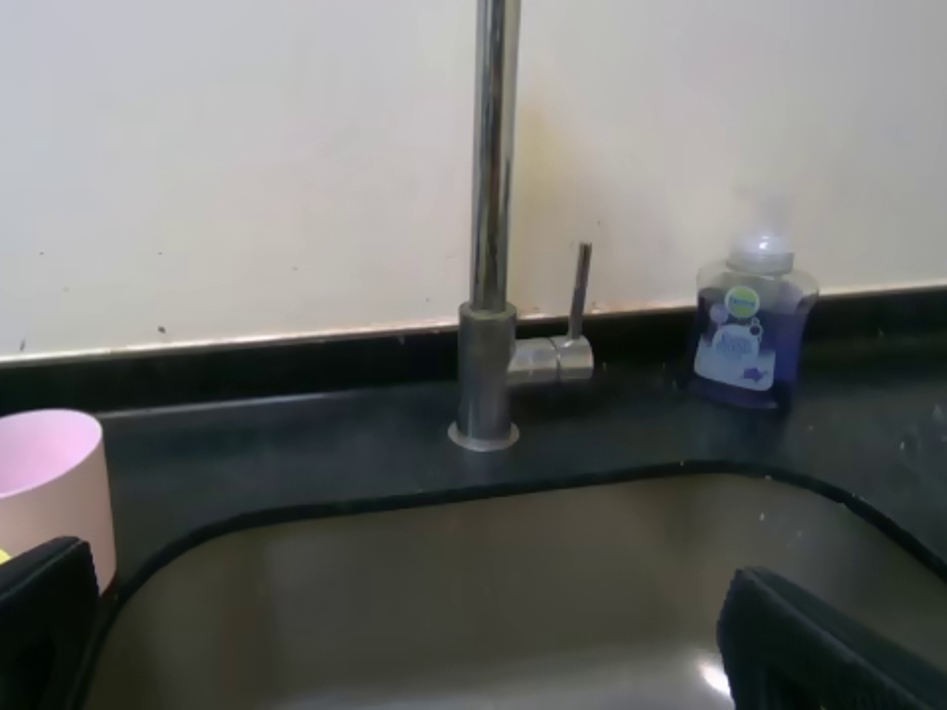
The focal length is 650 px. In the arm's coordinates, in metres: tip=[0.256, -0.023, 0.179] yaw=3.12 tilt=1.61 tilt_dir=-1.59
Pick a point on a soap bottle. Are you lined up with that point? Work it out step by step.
Soap bottle: at (758, 296)
Spot straight below the gripper: below the picture
Offset right in the picture ≈ 0.232 m
Offset up in the picture ≈ 0.359 m
Picture right, in the arm's axes = (cos(yaw), sin(yaw)) = (cos(3.12), sin(3.12)) = (-1.000, 0.022)
Picture up, in the arm's axes = (-sin(yaw), cos(yaw)) = (-0.022, -1.000)
Move = offset right · picture right + offset up · picture up = 0.232 · (-1.000, 0.022) + 0.359 · (-0.022, -1.000) = (-0.240, -0.354) m
Target = tip + move = (0.256, -0.023) + (-0.240, -0.354) = (0.016, -0.377) m
Distance to move = √((-0.240)² + (-0.354)²) = 0.428 m
Lined up (within 0.02 m)? 0.428 ≥ 0.02, so no
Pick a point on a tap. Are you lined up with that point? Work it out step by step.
Tap: at (504, 361)
Spot straight below the gripper: below the picture
Offset right in the picture ≈ 0.047 m
Offset up in the picture ≈ 0.295 m
Picture right, in the arm's axes = (cos(yaw), sin(yaw)) = (cos(3.12), sin(3.12)) = (-1.000, 0.022)
Picture up, in the arm's axes = (-sin(yaw), cos(yaw)) = (-0.022, -1.000)
Move = offset right · picture right + offset up · picture up = 0.047 · (-1.000, 0.022) + 0.295 · (-0.022, -1.000) = (-0.053, -0.294) m
Target = tip + move = (0.256, -0.023) + (-0.053, -0.294) = (0.203, -0.317) m
Distance to move = √((-0.053)² + (-0.294)²) = 0.299 m
Lined up (within 0.02 m)? 0.299 ≥ 0.02, so no
